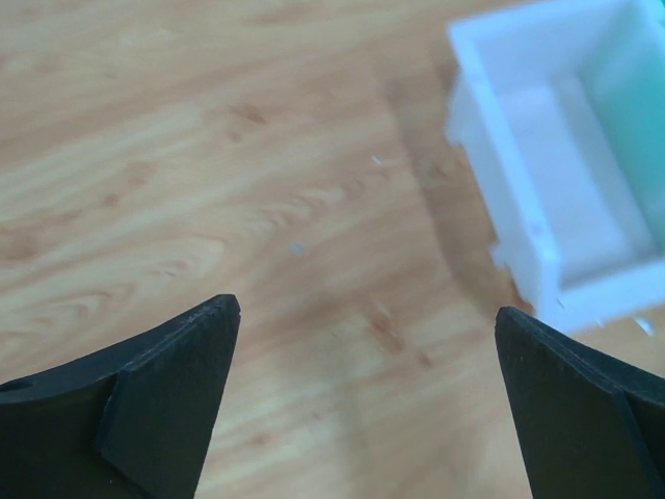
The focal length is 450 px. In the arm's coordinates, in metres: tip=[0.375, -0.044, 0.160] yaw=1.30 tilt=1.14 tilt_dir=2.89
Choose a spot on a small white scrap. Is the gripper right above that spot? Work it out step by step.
Small white scrap: pixel (645, 324)
Spot straight below the gripper: (377, 343)
Gap right in the picture ≈ 0.174 m
Gap up in the picture ≈ 0.014 m
Picture right, in the arm's axes = (cos(yaw), sin(yaw)) = (cos(1.30), sin(1.30)) = (0.267, 0.964)
Picture up, in the arm's axes = (-sin(yaw), cos(yaw)) = (-0.964, 0.267)
Move = gap right · picture right + gap up · picture up = 0.174 · (0.267, 0.964) + 0.014 · (-0.964, 0.267) = (0.033, 0.171) m
Target = tip + move = (0.375, -0.044) + (0.033, 0.171) = (0.408, 0.127) m
Length of the move = √(0.033² + 0.171²) = 0.174 m
Lined up (within 0.02 m)? 0.174 ≥ 0.02, so no
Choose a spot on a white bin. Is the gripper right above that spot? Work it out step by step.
White bin: pixel (587, 127)
Spot straight below the gripper: (377, 343)
Gap right in the picture ≈ 0.147 m
Gap up in the picture ≈ 0.152 m
Picture right, in the arm's axes = (cos(yaw), sin(yaw)) = (cos(1.30), sin(1.30)) = (0.267, 0.964)
Picture up, in the arm's axes = (-sin(yaw), cos(yaw)) = (-0.964, 0.267)
Move = gap right · picture right + gap up · picture up = 0.147 · (0.267, 0.964) + 0.152 · (-0.964, 0.267) = (-0.107, 0.182) m
Target = tip + move = (0.375, -0.044) + (-0.107, 0.182) = (0.268, 0.138) m
Length of the move = √((-0.107)² + 0.182²) = 0.211 m
Lined up (within 0.02 m)? 0.211 ≥ 0.02, so no
